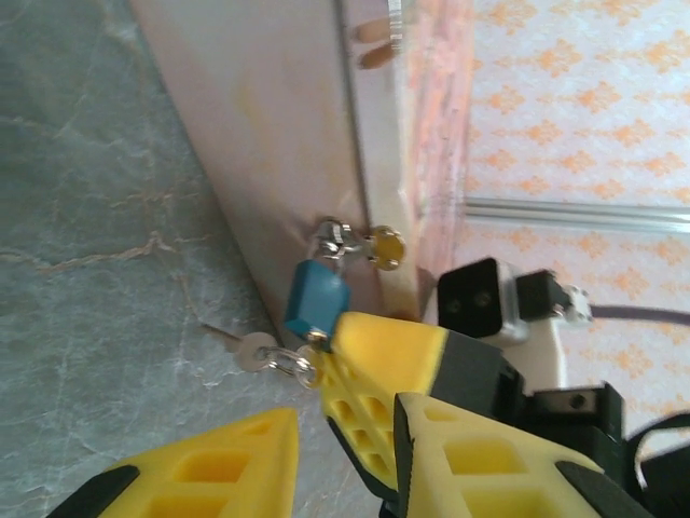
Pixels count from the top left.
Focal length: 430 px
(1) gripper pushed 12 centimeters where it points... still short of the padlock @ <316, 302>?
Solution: no
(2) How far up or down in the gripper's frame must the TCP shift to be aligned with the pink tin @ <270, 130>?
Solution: up by 4.9 centimeters
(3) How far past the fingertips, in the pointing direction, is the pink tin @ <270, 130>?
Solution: 8.1 centimeters
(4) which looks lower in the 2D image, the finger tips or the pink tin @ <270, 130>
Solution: the finger tips
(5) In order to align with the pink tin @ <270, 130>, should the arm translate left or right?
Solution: left
